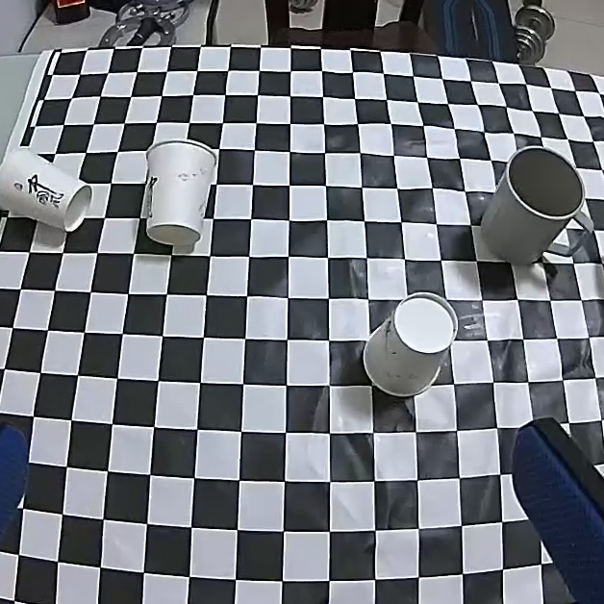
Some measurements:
Input: With x counting up from the image's left edge, would assigning the smaller white cup located at column 184, row 167's x to the grey mug by mistake give an x that is too small or too large?
Output: Too small
Input: If the white paper cup located at column 29, row 185 stays put and the smaller white cup located at column 184, row 167 is nudged so they touch, which way is the smaller white cup located at column 184, row 167 nudged, right or left, as the camera sees it?
Output: Left
Input: To move the white paper cup located at column 29, row 185 to the centre of the picture, should it be slid right or left?
Output: Right
Input: If the goal is to get the grey mug nearer the photo's vertical midline, should I tap its right or left side?
Output: Right
